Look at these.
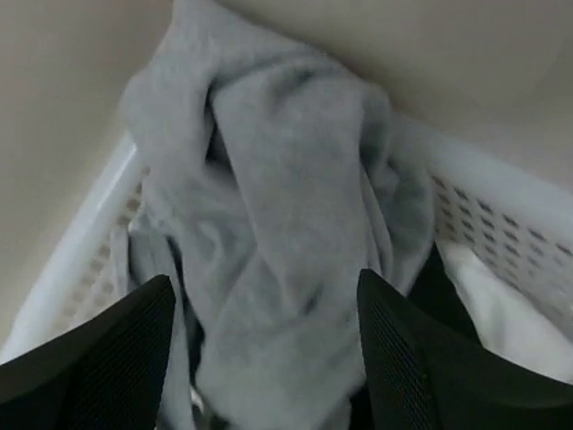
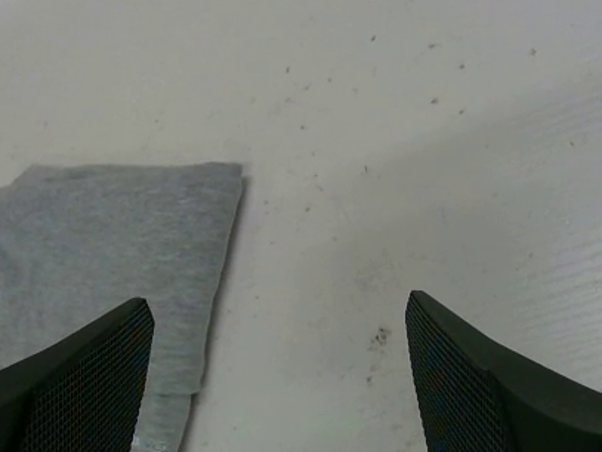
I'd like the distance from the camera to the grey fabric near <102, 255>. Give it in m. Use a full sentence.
The image puts the grey fabric near <102, 255> at a depth of 0.329 m.
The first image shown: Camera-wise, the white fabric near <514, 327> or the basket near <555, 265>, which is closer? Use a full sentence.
Of the white fabric near <514, 327> and the basket near <555, 265>, the shallower in depth is the basket.
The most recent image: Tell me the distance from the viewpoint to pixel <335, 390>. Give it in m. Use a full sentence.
The range from the camera to pixel <335, 390> is 0.250 m.
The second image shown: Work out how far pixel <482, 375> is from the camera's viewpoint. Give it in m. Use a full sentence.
Pixel <482, 375> lies at roughly 0.091 m from the camera.
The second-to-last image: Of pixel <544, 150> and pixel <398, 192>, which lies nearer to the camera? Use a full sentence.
The nearer to the camera, of pixel <544, 150> and pixel <398, 192>, is pixel <544, 150>.
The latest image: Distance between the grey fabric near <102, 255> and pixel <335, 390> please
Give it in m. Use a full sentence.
The straight-line distance between the grey fabric near <102, 255> and pixel <335, 390> is 0.159 m.
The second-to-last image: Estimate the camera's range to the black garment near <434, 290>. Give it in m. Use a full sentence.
The distance from the camera to the black garment near <434, 290> is 0.225 m.
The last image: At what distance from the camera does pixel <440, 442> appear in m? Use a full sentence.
Pixel <440, 442> appears at a camera distance of 0.117 m.
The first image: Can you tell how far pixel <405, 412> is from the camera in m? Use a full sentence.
Looking through the camera, pixel <405, 412> is about 0.094 m away.
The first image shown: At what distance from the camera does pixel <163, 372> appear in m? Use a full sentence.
The depth at pixel <163, 372> is 0.136 m.
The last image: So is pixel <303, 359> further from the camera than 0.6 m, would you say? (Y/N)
N
